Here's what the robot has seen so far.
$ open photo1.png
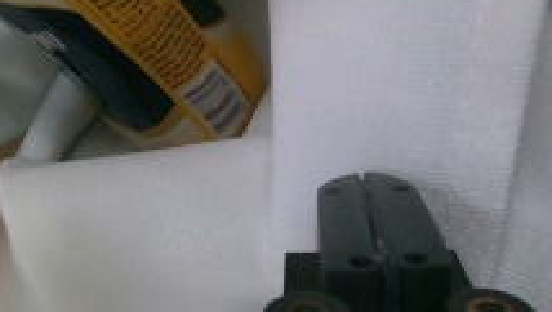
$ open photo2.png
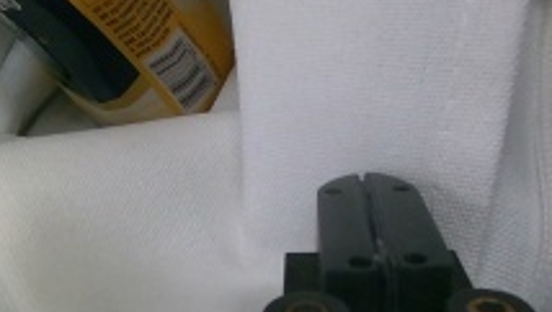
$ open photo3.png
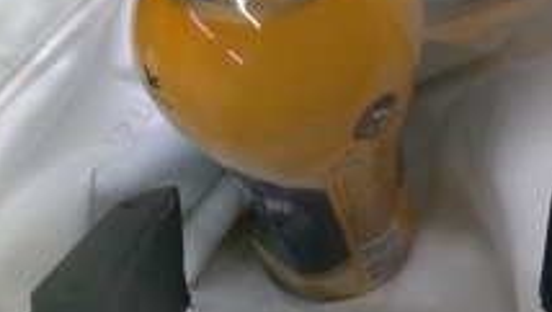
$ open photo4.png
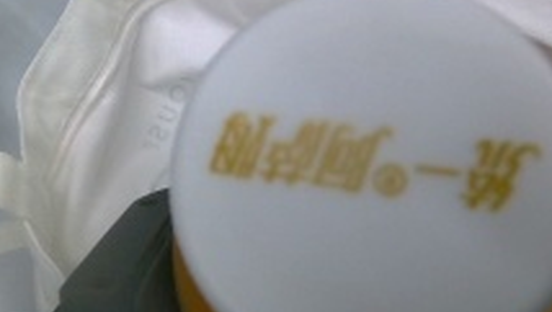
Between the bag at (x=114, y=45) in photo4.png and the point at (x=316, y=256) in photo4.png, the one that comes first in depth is the point at (x=316, y=256) in photo4.png.
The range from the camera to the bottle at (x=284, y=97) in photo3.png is 3.9 in.
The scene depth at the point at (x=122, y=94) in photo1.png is 6.9 in.
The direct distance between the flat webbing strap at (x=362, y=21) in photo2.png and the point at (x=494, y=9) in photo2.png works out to 0.9 in.
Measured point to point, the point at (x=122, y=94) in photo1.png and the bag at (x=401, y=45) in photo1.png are 3.9 in apart.
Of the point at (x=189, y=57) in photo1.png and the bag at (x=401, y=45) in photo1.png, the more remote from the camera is the point at (x=189, y=57) in photo1.png.
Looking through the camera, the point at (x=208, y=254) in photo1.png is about 5.2 in away.
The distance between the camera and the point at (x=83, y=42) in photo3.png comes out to 8.4 in.
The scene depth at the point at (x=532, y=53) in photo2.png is 4.0 in.
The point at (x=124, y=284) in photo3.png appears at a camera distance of 2.9 in.
